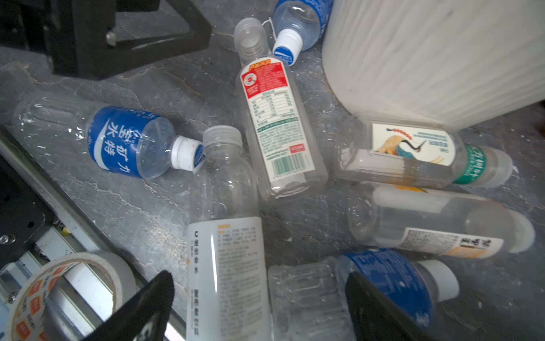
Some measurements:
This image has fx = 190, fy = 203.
1. If the white-capped bottle located at <284, 153> slides right in the image, does the sideways gap between it and the blue-capped bottle located at <131, 142> get smaller?
No.
2. If this photo were flipped upside down, would the blue-capped bottle located at <131, 142> appear above the white-labelled bottle located at <228, 296>?
No.
3. In the camera image, which side of the blue-capped bottle located at <131, 142>, left or right, is the one nearer the gripper?
Right.
